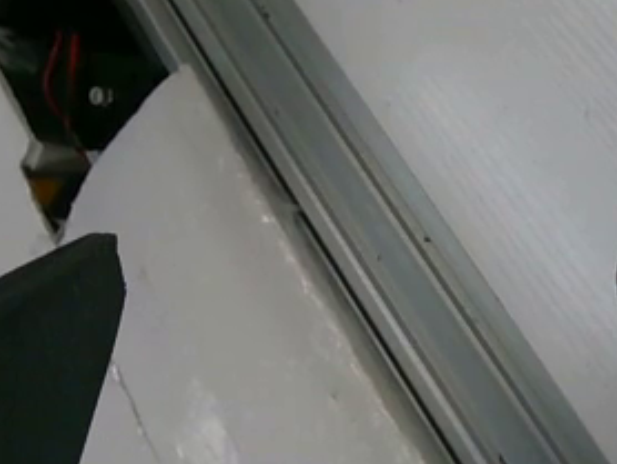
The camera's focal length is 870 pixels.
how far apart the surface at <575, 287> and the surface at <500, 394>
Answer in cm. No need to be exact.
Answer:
6
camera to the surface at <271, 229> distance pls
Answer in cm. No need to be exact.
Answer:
42
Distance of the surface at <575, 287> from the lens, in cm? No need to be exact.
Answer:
33
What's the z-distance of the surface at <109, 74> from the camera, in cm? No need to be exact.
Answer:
48
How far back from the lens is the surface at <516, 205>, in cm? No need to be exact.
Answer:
34
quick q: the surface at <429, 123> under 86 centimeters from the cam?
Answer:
Yes.
